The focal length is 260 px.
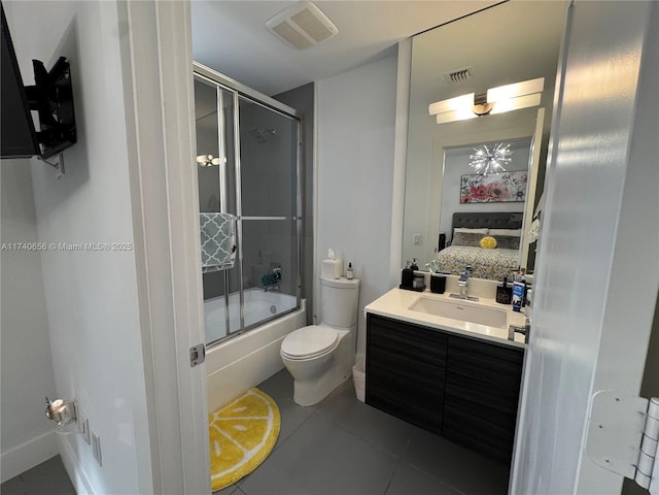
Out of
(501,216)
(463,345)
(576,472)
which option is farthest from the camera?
(501,216)

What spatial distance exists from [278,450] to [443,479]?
889 mm

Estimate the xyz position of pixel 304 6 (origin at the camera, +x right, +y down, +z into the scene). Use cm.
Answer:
(-14, -130, 143)

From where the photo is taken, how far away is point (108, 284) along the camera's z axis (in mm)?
780

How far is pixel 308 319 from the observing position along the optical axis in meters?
2.58

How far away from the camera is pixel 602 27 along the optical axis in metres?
0.44

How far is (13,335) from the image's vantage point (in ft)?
4.47

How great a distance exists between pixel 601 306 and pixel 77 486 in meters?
2.11

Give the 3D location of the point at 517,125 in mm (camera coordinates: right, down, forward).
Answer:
(1075, -698, 1514)

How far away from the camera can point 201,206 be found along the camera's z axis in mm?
2057

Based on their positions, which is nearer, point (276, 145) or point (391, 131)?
point (391, 131)

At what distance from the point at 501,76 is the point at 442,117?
36cm

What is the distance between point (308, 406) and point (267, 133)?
233 centimetres

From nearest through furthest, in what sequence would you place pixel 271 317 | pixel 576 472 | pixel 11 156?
pixel 576 472 < pixel 11 156 < pixel 271 317

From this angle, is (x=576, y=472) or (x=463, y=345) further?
(x=463, y=345)

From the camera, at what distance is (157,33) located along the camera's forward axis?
59cm

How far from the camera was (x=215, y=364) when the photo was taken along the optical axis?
5.95 feet

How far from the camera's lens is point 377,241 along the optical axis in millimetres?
2121

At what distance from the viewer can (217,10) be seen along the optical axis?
149 centimetres

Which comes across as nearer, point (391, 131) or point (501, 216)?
point (501, 216)

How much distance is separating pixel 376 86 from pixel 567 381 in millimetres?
2148

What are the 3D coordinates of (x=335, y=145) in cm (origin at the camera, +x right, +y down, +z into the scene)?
(5, -87, 227)

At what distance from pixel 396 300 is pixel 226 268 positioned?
1288mm
